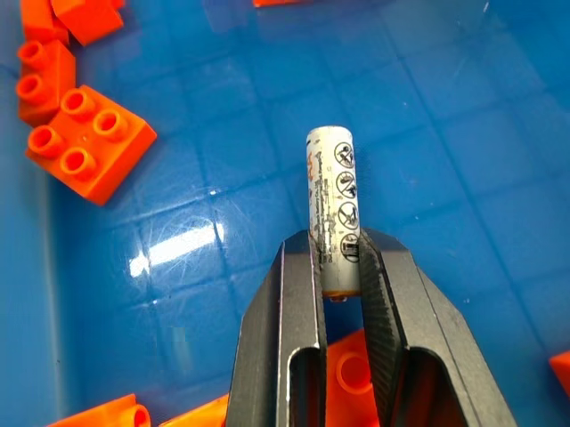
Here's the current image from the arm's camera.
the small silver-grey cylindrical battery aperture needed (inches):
0.5
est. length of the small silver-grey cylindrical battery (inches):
1.9
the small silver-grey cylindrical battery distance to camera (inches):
3.8
